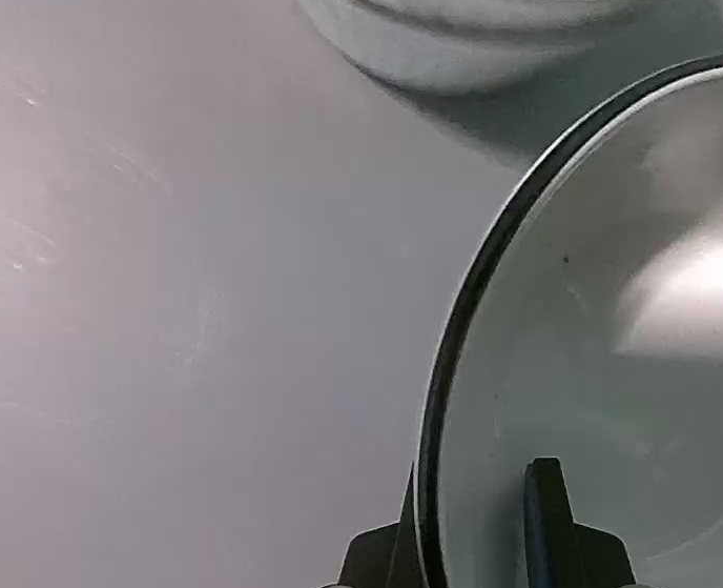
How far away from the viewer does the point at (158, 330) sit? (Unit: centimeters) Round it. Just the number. 16
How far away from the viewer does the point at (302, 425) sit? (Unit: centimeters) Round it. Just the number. 16
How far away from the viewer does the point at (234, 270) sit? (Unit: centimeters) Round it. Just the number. 16
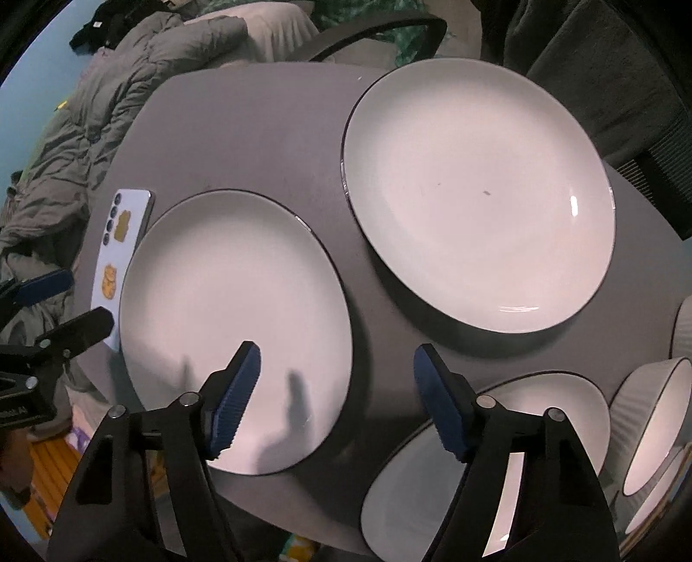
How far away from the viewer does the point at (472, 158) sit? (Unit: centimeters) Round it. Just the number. 12
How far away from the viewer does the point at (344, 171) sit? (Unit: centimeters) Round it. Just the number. 12
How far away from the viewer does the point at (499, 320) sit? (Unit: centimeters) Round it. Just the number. 10
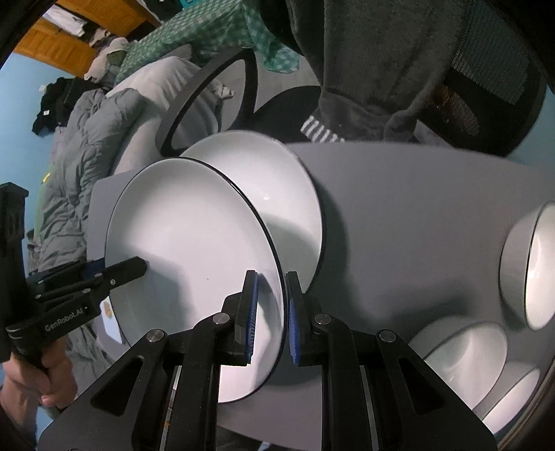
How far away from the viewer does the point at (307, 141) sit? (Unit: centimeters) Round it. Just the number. 39
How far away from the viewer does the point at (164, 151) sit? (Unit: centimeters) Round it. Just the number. 34
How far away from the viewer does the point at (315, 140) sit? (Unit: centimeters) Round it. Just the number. 37
